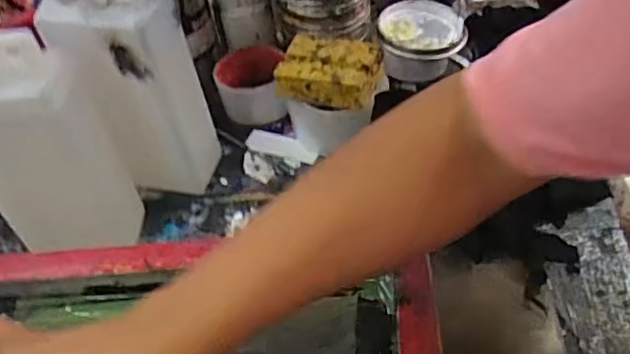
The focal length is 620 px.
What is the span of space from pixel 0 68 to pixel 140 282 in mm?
195

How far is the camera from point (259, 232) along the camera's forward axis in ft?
1.170

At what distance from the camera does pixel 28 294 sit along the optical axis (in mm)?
549

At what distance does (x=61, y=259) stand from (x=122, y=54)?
0.181 m

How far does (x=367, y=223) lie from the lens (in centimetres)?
35.4

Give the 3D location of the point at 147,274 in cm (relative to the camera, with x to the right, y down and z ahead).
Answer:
(-13.9, 8.2, 52.8)

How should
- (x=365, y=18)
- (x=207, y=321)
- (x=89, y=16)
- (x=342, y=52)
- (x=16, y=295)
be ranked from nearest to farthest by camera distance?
1. (x=207, y=321)
2. (x=89, y=16)
3. (x=16, y=295)
4. (x=342, y=52)
5. (x=365, y=18)

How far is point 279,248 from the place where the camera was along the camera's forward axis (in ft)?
1.158

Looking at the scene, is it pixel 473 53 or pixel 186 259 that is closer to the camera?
pixel 186 259

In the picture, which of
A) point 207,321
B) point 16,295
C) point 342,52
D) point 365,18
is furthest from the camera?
point 365,18

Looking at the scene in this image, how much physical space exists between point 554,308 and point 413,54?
0.314m

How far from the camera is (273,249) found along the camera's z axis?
1.156ft

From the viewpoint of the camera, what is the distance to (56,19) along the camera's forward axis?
501 millimetres

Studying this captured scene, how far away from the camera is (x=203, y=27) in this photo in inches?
27.41

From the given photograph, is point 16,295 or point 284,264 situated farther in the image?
point 16,295

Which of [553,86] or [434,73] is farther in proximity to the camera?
[434,73]

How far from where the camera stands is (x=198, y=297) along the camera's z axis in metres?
0.344

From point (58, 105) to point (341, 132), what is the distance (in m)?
0.255

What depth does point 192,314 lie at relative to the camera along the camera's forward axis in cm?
34.3

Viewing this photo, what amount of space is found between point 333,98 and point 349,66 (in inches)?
1.45

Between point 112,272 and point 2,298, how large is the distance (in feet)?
0.351

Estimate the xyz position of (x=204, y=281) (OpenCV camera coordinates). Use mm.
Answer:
(-60, 58, 345)

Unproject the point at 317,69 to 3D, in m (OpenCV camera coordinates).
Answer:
(0.003, -0.104, 0.606)
